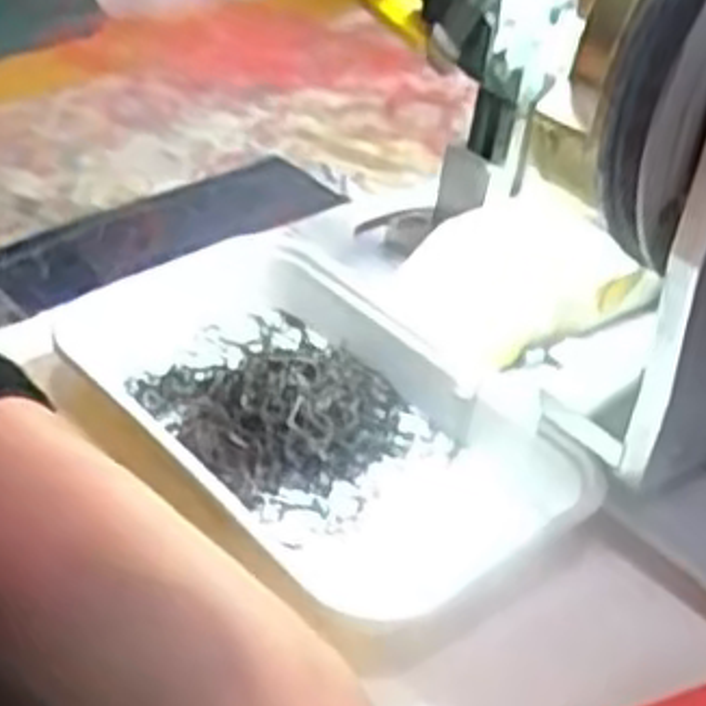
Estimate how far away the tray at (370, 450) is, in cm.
40.9
